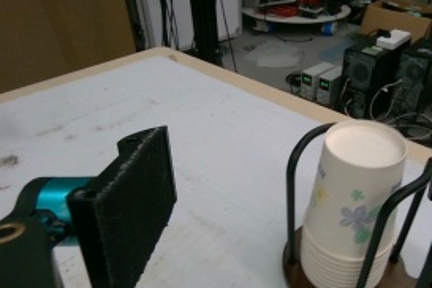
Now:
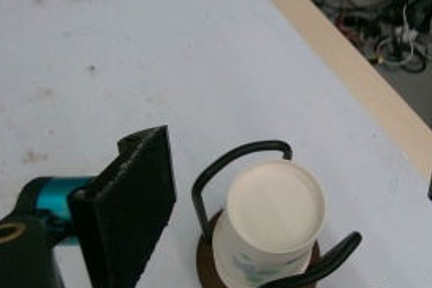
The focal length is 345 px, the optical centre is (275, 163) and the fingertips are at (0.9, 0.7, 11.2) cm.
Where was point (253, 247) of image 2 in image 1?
[363, 168]
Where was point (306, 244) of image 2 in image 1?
[400, 159]
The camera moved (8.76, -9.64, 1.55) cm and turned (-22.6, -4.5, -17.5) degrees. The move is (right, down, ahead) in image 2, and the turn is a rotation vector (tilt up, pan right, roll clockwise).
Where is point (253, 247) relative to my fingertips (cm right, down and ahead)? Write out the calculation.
Match in image 1: (363, 168)
Lens distortion: small
Without the rotation = (363, 168) rotated by (22.6, 4.5, 17.5) degrees = (414, 60)
Parallax in y = 60 - 247 = -187 px
Pixels from centre = 60 - 163 = -103 px
Depth = (focal length * move down - pixels from centre * move ahead) / parallax = (345 * (-9.64) - (-103) * 1.55) / (-187) = (-3325.8 - (-159.65)) / (-187) = -3166.15 / (-187) = 16.9 cm
Right of the camera = (x - centre x) * depth / focal length = (253 - 275) * 16.9 / 345 = -1.1 cm
Down from the camera = (y - centre y) * depth / focal length = (247 - 163) * 16.9 / 345 = 4.1 cm
From the fingertips = (right, down, depth) - fingertips = (-1.1, 4.1, 16.9) - (0.9, 0.7, 11.2) = (-2.0, 3.4, 5.7) cm
Would the fingertips close on that exact spot? no
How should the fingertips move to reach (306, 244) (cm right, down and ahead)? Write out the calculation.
Match in image 1: (400, 159)
Lens distortion: small
Without the rotation = (400, 159) rotated by (22.6, 4.5, 17.5) degrees = (458, 63)
Parallax in y = 63 - 244 = -181 px
Pixels from centre = 63 - 163 = -100 px
Depth = (focal length * move down - pixels from centre * move ahead) / parallax = (345 * (-9.64) - (-100) * 1.55) / (-181) = (-3325.8 - (-155)) / (-181) = -3170.8 / (-181) = 17.5 cm
Right of the camera = (x - centre x) * depth / focal length = (306 - 275) * 17.5 / 345 = 1.6 cm
Down from the camera = (y - centre y) * depth / focal length = (244 - 163) * 17.5 / 345 = 4.1 cm
From the fingertips = (right, down, depth) - fingertips = (1.6, 4.1, 17.5) - (0.9, 0.7, 11.2) = (0.7, 3.4, 6.3) cm
Would the fingertips close on that exact spot? no
